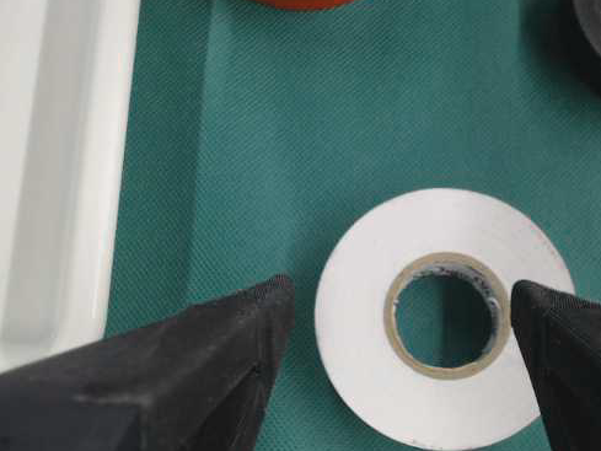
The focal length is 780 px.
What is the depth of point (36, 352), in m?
0.23
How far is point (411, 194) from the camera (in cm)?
22.8
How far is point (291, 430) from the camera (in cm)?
23.0
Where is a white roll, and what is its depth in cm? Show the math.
Location: (468, 235)
Opposite edges: (403, 441), (473, 192)
Size in pixels = √((473 − 403)² + (441 − 192)²) = 259 px
True size ≈ 7.4 cm
Distance from the camera = focal length × true size ÷ size in pixels = 780 × 7.4 ÷ 259 = 22.3 cm
